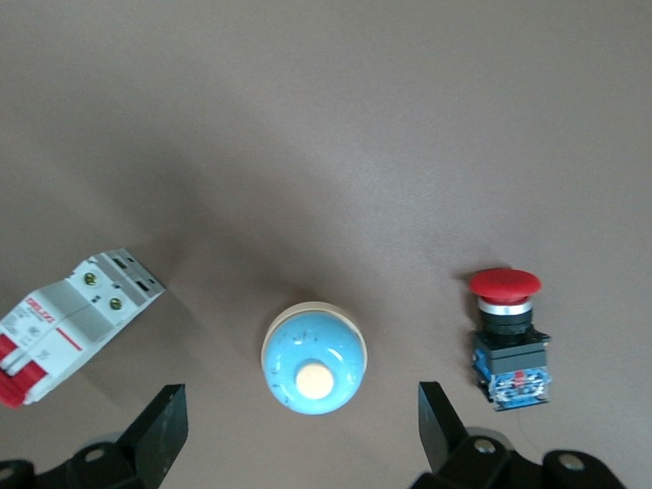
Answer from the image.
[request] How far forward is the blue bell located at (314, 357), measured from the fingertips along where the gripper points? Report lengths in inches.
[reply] The blue bell located at (314, 357): 1.9in.
